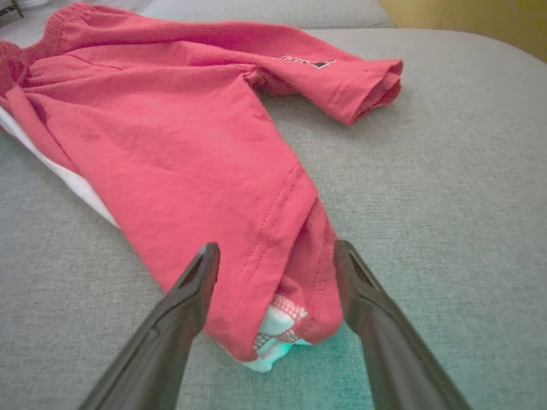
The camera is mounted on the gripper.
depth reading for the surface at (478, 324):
12.0 cm
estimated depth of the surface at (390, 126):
21.5 cm
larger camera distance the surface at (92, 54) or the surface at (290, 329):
the surface at (92, 54)
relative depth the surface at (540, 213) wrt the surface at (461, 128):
-5.5 cm
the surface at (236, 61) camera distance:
21.8 cm
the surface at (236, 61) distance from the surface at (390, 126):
12.4 cm
